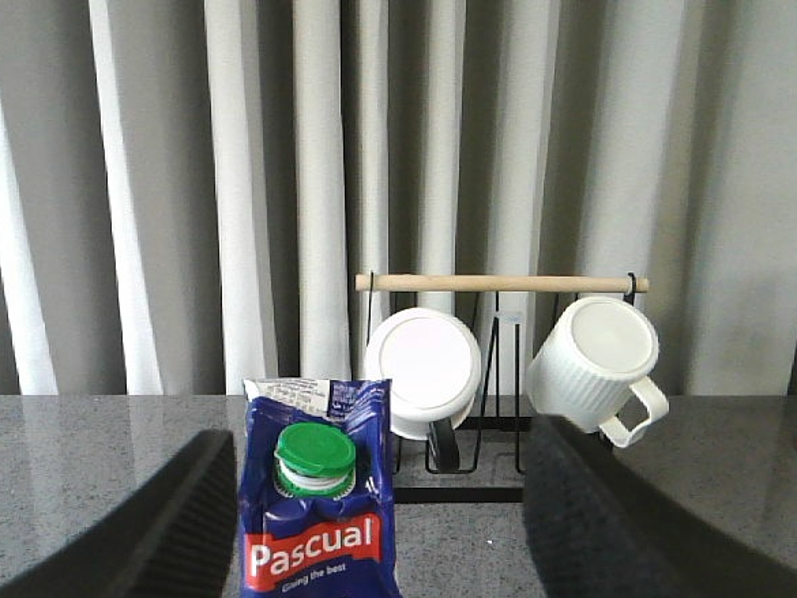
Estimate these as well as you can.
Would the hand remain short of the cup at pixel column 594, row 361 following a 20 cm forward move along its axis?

yes

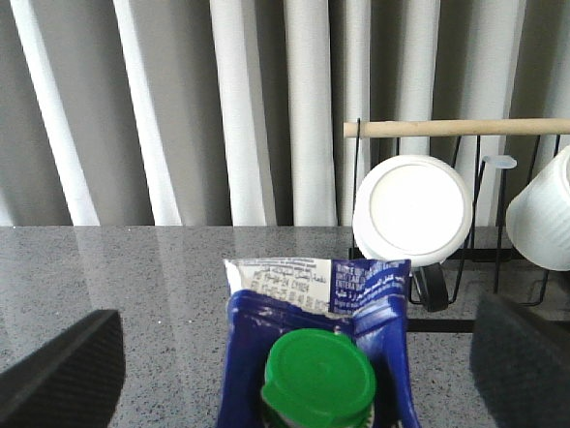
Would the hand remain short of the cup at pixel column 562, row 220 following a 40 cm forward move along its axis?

no

